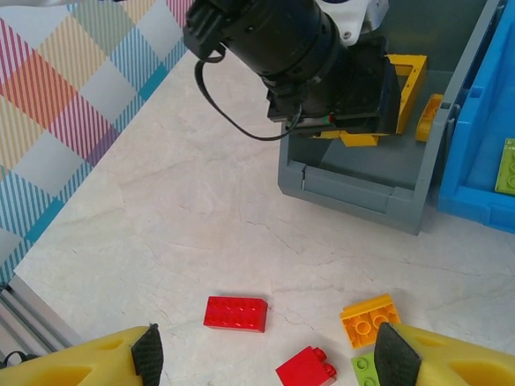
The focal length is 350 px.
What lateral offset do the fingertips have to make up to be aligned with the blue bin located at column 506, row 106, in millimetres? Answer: From here, 266 millimetres right.
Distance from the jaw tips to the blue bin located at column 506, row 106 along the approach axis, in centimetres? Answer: 32.5 centimetres from the fingertips.
